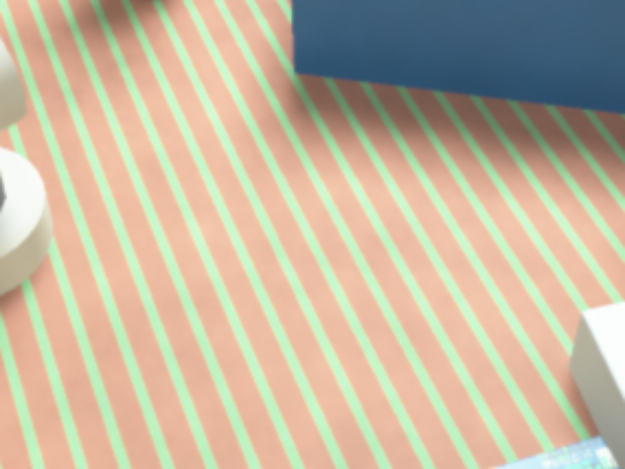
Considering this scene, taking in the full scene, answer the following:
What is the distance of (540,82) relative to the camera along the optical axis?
744 mm

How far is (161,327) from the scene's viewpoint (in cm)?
64.9

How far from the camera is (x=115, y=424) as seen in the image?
61.1 cm

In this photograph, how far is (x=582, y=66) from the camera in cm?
72.9

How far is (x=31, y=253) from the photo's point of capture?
66.1 centimetres

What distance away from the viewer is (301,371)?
63.0cm
